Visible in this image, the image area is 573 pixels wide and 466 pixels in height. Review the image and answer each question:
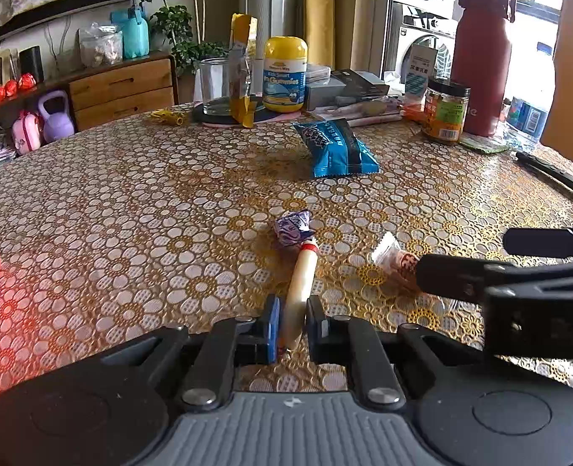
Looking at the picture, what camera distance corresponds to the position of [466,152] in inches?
14.49

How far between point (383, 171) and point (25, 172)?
0.453 meters

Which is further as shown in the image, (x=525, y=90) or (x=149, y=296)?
(x=525, y=90)

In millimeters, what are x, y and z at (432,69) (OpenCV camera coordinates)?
(248, -277, 444)

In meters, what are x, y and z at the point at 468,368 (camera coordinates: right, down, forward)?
(0.044, 0.033, 0.062)

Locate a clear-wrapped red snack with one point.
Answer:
(396,261)

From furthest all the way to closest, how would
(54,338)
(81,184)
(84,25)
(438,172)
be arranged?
(84,25)
(438,172)
(81,184)
(54,338)

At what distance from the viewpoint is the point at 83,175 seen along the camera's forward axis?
11.73 inches

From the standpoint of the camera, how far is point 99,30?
1.023 metres

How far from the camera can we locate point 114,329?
6.14 inches

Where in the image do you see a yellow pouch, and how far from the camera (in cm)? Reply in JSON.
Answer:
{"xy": [241, 74], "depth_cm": 35.8}

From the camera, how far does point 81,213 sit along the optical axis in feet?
0.792

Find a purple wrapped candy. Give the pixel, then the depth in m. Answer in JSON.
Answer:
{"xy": [293, 228], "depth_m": 0.211}

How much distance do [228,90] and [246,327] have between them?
1.262 feet

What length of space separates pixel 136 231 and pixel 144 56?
143.9 cm

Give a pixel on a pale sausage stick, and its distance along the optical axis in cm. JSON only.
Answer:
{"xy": [302, 280], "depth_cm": 15.4}

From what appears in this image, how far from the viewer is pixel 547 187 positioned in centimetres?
31.0

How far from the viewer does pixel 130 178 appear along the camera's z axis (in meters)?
0.288

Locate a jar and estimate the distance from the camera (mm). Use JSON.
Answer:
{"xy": [445, 116], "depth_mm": 356}

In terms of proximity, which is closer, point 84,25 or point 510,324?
point 510,324

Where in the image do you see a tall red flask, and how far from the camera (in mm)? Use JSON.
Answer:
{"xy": [483, 57], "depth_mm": 353}

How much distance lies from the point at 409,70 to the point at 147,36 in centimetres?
132.8

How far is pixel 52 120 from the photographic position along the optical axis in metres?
1.090
